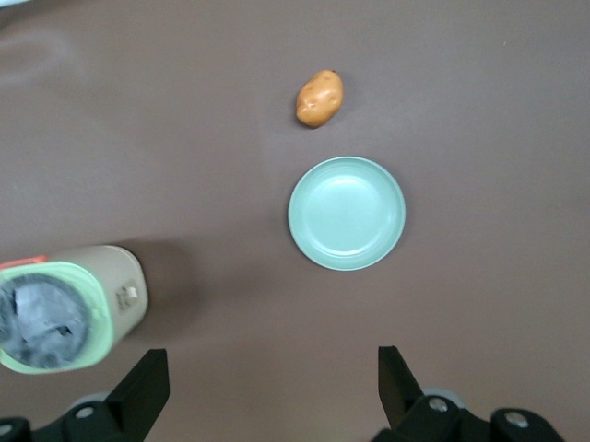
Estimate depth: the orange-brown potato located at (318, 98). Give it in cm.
55.7 cm

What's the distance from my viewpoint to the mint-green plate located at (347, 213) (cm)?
62.5 cm

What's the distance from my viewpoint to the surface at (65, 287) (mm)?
480 mm

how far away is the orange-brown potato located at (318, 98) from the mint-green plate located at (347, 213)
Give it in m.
0.198 m

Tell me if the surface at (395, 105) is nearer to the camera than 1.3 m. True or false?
true

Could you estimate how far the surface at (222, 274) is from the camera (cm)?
65.6 cm

